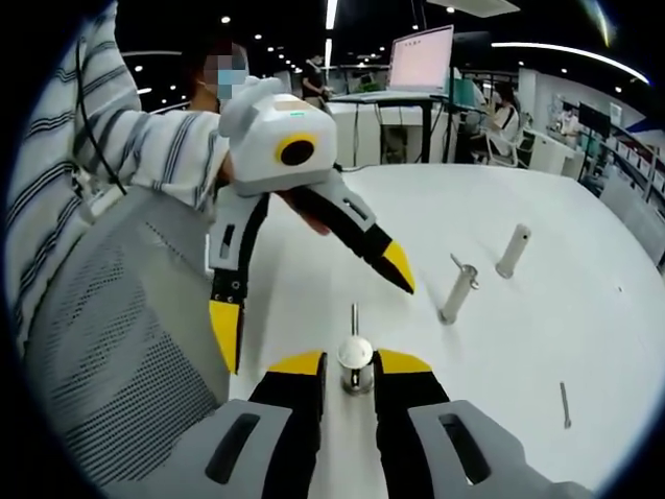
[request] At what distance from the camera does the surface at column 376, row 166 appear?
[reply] 0.476 metres.
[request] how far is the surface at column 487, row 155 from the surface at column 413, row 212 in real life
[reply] 2.082 metres.
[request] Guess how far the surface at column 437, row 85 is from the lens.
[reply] 0.427 metres.
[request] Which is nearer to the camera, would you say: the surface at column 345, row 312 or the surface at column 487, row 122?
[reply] The surface at column 345, row 312.
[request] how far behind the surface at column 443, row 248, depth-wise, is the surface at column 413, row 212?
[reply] 0.066 metres.
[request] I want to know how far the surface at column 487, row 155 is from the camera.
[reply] 1.622 metres.
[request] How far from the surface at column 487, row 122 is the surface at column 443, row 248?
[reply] 2.178 metres.
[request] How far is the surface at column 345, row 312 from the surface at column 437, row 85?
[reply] 0.619 metres.
